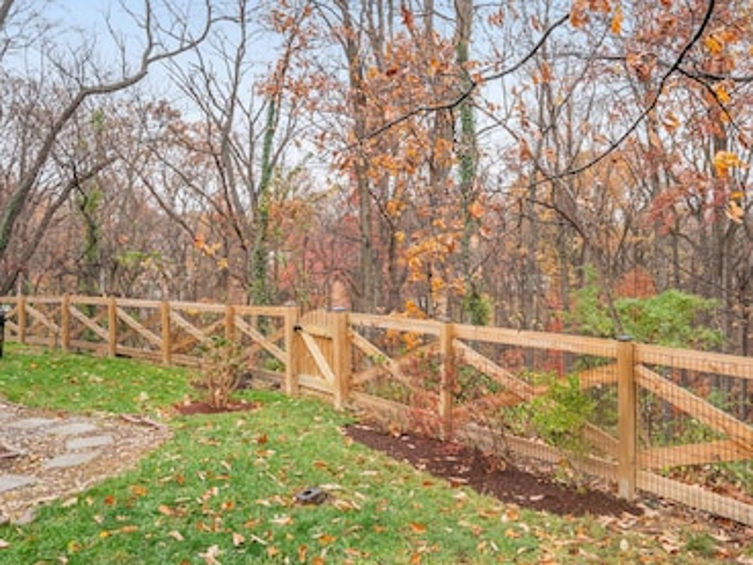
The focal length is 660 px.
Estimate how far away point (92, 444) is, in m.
5.70
